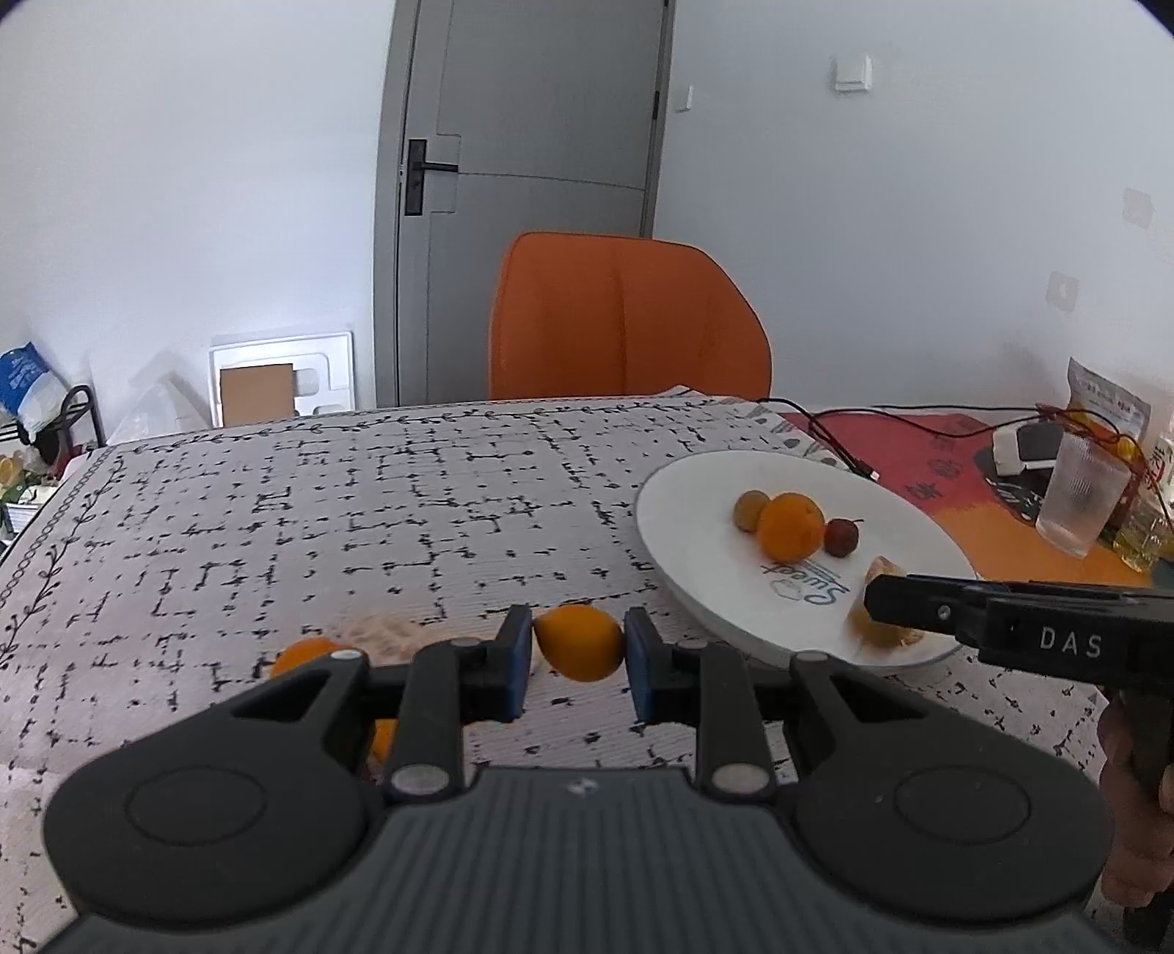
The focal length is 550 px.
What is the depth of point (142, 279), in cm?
114.7
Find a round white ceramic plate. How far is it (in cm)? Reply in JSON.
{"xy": [776, 610], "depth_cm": 27.0}
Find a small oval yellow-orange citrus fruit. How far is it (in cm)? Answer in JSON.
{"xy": [580, 641], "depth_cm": 13.3}
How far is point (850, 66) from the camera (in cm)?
77.0
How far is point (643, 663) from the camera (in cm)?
10.8
